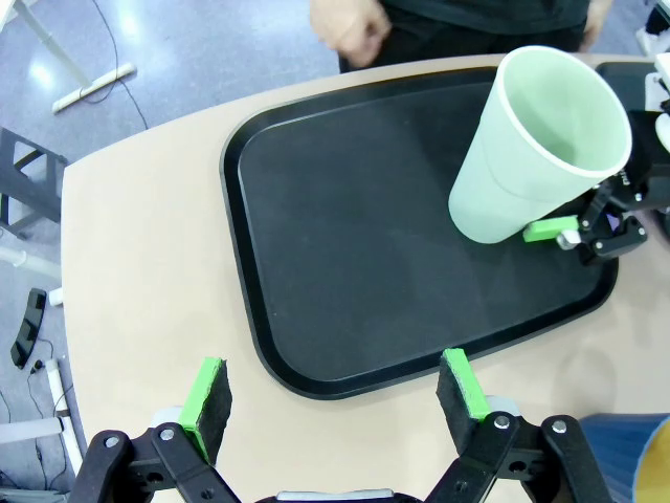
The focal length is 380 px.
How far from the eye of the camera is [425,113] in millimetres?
343

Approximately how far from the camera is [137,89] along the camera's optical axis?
4.658 feet

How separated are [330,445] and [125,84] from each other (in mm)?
1776

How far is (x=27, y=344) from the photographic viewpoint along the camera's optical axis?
44.06 inches

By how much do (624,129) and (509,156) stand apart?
77mm

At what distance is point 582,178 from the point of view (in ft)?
0.519

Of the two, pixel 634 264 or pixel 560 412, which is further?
pixel 634 264

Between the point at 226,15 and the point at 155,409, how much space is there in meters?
1.810

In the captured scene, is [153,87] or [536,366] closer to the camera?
[536,366]

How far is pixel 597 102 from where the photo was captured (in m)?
0.177

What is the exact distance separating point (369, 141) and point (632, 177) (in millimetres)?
233

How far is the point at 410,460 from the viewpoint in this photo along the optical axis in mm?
275

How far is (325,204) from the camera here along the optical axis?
0.323m

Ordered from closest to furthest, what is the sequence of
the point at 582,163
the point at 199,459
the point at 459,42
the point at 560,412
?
the point at 199,459, the point at 582,163, the point at 560,412, the point at 459,42

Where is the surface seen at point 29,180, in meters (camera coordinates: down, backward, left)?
(-0.293, -1.085, 1.154)

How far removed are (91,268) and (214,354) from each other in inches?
6.20

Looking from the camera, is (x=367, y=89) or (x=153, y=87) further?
(x=153, y=87)

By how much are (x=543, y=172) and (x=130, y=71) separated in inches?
71.78

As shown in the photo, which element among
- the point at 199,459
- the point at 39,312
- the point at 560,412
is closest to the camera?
the point at 199,459

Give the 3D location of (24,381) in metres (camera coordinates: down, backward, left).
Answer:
(0.503, -1.107, 1.257)

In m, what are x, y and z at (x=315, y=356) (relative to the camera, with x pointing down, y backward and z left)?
(0.078, -0.294, 0.015)

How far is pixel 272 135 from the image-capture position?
34.2 centimetres

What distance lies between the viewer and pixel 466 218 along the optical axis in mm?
289
